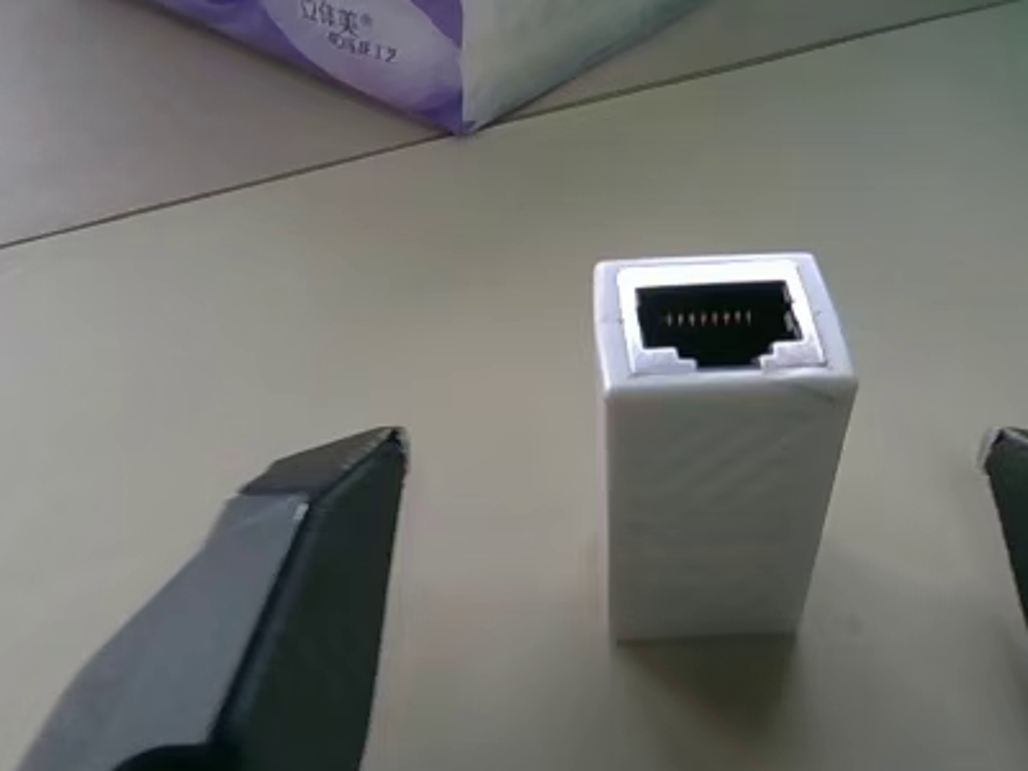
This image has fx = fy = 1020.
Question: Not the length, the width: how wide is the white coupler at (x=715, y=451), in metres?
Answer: 0.020 m.

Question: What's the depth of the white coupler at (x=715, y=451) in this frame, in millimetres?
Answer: 86 mm.

